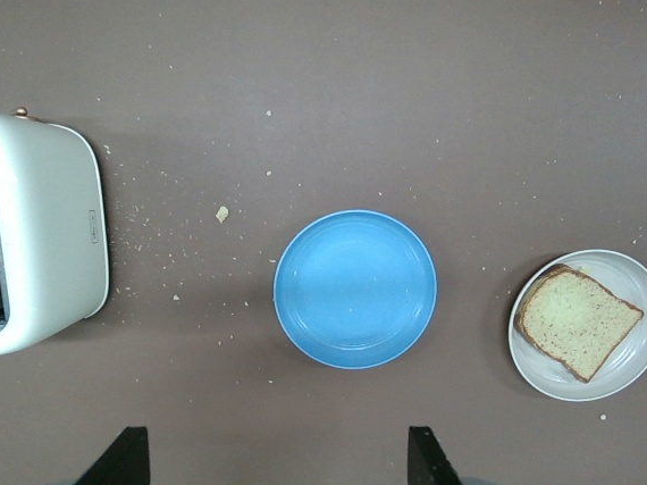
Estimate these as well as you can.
[request] Getting the plate at pixel (355, 287) to the toaster means moving it which way on screen, right or left?
[reply] left
[request] If the gripper travels 10 cm the way it's pointing, do its fingertips pass the point level with the toaster?
[reply] No
